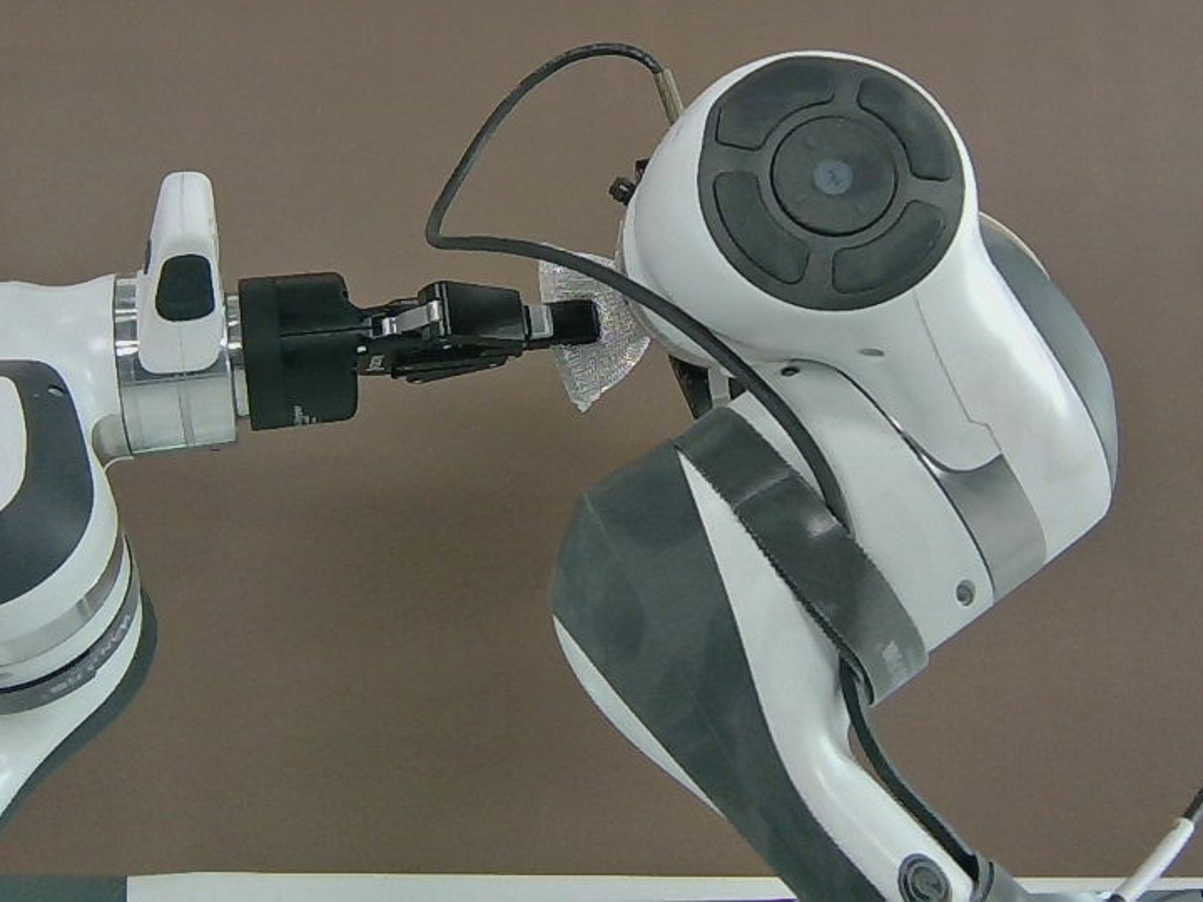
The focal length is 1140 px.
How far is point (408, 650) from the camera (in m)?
0.830
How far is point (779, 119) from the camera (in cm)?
29.4
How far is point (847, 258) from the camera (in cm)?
28.5
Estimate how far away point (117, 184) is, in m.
0.865
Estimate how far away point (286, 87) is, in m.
0.881
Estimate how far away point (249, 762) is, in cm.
81.8
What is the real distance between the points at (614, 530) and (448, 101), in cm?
61.2
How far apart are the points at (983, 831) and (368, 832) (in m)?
0.438
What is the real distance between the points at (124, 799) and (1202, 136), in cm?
93.1
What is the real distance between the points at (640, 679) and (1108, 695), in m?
0.637
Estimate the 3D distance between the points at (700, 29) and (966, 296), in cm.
62.1
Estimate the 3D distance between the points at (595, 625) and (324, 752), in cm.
59.1
